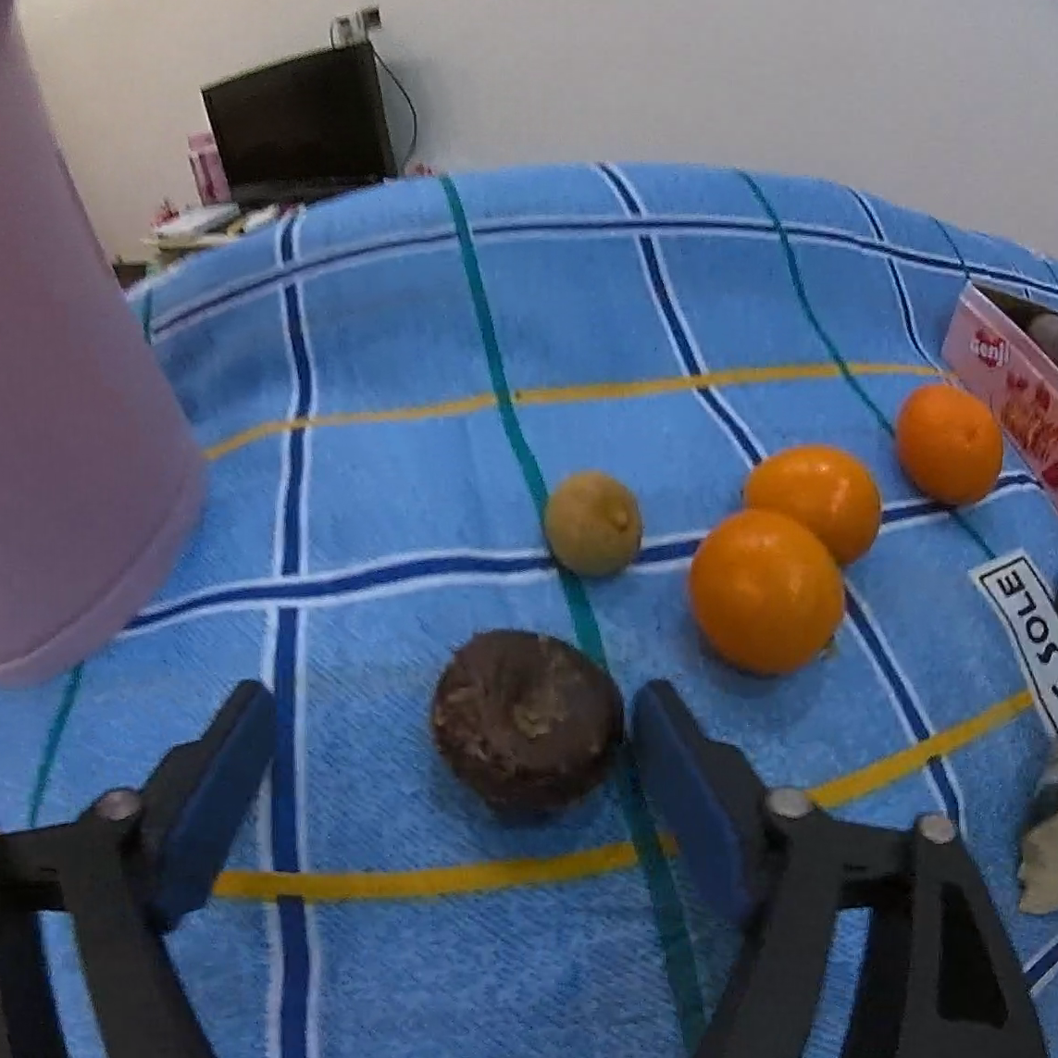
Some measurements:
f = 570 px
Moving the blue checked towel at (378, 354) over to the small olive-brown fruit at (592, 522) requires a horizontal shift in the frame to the right.
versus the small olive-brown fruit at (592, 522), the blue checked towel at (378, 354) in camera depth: farther
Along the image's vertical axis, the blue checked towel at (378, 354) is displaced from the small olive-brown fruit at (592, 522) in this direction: up.
